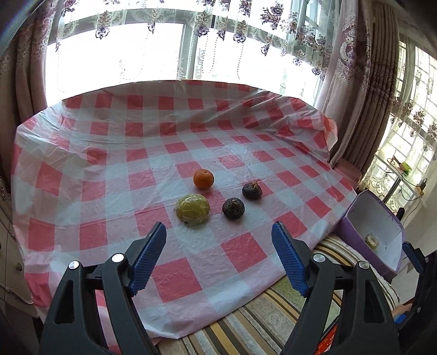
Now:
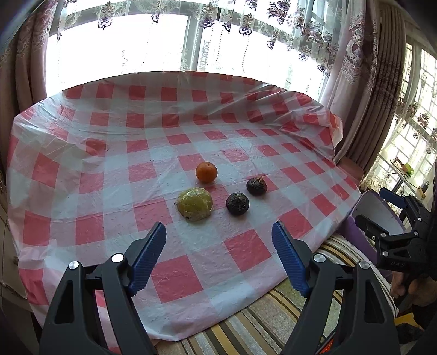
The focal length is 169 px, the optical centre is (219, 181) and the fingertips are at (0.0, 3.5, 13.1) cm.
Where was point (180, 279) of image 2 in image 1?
[180, 280]
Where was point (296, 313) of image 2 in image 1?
[291, 310]
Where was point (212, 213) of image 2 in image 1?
[209, 217]
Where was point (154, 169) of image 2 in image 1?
[154, 177]
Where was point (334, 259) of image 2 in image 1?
[331, 259]
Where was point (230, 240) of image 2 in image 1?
[227, 243]
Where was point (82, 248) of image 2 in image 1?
[86, 252]
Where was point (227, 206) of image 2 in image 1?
[224, 210]
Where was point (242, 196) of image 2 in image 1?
[237, 201]
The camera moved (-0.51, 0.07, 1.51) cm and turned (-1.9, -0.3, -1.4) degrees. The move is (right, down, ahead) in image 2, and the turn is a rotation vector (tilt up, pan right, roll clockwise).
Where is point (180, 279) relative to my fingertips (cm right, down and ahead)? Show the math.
Same point in image 1: (180, 280)
Lens distortion: too large to triangulate
Depth ≈ 18.4 cm
Right of the camera ≈ -5.0 cm
Down from the camera ≈ 12.5 cm
From the fingertips = (right, down, depth) − fingertips = (-5.0, 12.5, 18.4) − (0.0, 3.5, 13.1) = (-5.0, 9.0, 5.3) cm
If I closed now, would that point be between the fingertips? no
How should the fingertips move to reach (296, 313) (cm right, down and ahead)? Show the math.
Same point in image 1: (291, 310)
Lens distortion: too large to triangulate
Depth ≈ 14.4 cm
Right of the camera ≈ 9.5 cm
Down from the camera ≈ 16.3 cm
From the fingertips = (right, down, depth) − fingertips = (9.5, 16.3, 14.4) − (0.0, 3.5, 13.1) = (9.5, 12.8, 1.3) cm
If I closed now, would that point be between the fingertips? no
